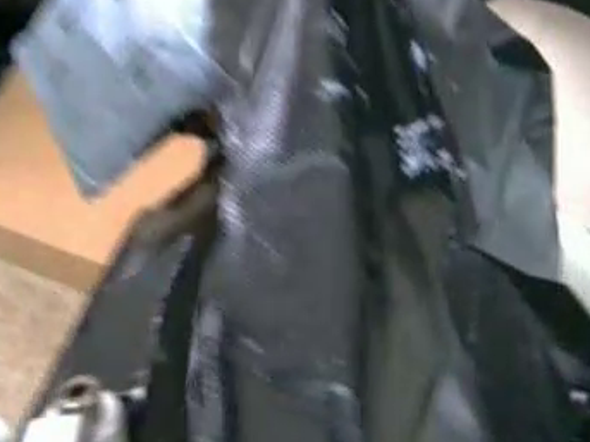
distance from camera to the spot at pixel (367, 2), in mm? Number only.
152
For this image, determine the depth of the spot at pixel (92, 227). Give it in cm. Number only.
54.7
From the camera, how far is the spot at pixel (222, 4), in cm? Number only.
15.5
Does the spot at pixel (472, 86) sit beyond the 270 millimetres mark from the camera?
No
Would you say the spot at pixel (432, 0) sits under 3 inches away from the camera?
No
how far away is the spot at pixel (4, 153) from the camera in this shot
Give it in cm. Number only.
60.2
